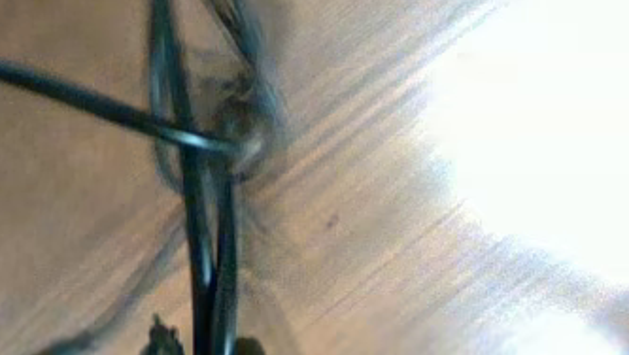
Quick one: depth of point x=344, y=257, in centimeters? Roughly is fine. 33 cm
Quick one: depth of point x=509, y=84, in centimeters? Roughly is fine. 34 cm
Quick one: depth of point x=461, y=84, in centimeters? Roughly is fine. 33 cm
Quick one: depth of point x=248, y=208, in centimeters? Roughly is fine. 31 cm
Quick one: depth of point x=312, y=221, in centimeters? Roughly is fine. 32 cm
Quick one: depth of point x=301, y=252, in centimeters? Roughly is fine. 32 cm
